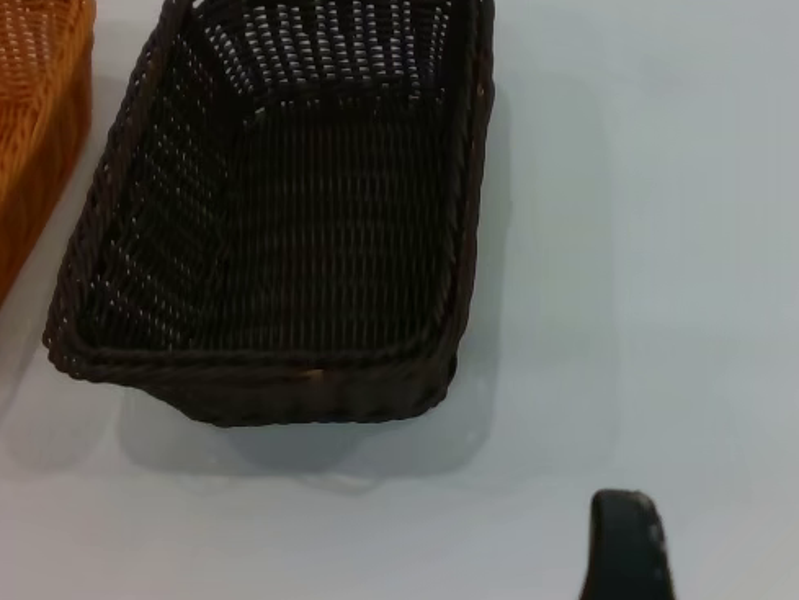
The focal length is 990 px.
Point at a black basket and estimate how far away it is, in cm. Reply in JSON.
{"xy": [285, 198], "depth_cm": 60.8}
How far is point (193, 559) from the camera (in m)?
0.489
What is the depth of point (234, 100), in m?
0.640
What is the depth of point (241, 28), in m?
0.619
